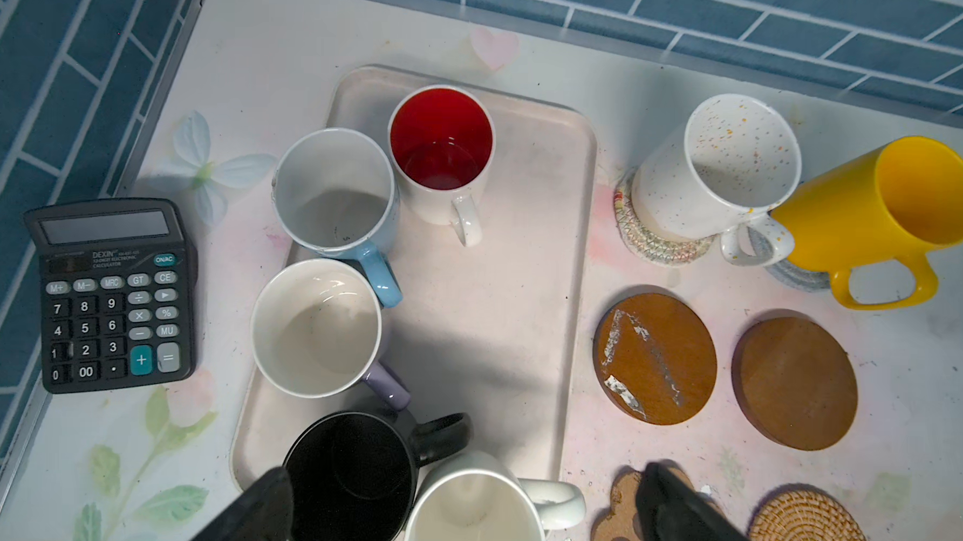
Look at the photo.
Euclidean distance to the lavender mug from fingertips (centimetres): 26
